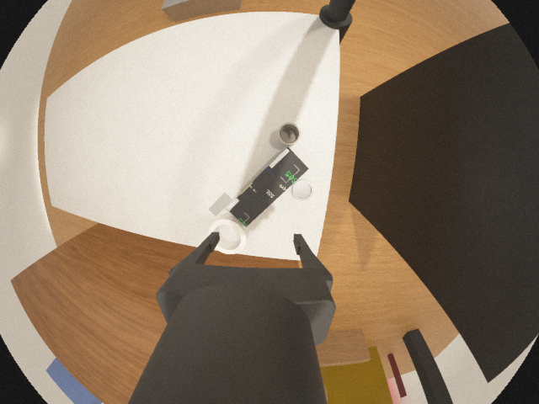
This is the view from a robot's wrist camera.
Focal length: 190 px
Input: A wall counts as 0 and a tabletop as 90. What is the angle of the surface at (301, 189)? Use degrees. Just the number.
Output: 89
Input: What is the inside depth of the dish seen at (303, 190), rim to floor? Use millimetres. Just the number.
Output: 10
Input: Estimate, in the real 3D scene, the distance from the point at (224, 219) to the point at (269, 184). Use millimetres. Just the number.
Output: 147
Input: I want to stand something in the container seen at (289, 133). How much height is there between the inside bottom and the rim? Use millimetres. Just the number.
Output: 50
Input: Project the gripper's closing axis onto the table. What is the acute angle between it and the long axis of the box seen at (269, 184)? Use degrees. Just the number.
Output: 46
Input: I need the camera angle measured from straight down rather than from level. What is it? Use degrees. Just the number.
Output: 18
